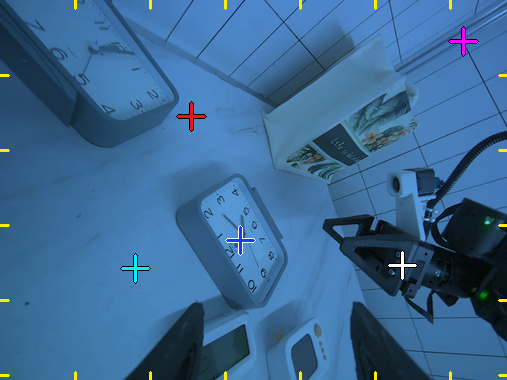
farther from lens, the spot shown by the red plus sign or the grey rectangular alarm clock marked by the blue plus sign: the spot shown by the red plus sign
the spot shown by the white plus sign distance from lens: 22 cm
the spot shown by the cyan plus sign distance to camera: 21 cm
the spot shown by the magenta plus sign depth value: 49 cm
